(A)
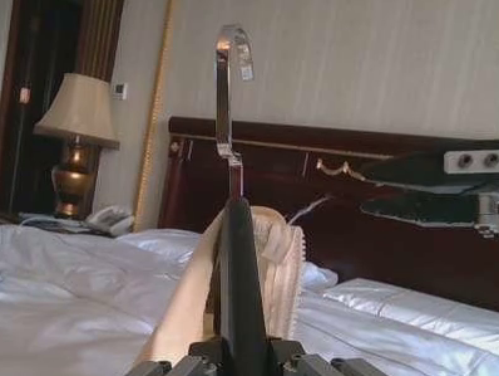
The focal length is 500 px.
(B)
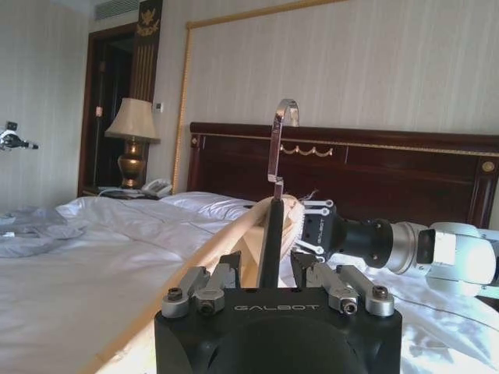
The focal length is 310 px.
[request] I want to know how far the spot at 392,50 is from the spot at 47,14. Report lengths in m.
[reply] 3.21 meters
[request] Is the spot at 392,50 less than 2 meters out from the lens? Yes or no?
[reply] yes
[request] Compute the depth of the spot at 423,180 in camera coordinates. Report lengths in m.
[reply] 1.54 meters
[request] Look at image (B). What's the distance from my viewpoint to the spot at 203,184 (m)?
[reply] 2.35 meters
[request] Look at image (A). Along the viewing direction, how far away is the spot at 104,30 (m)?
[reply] 2.81 meters
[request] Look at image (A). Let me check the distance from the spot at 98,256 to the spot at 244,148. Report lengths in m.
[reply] 0.98 meters
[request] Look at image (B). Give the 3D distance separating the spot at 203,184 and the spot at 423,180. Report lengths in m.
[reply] 1.48 meters
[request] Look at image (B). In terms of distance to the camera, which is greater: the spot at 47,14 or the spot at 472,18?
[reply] the spot at 47,14
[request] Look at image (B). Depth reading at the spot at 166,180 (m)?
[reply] 2.48 meters
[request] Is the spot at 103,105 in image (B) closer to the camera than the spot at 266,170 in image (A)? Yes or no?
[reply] no
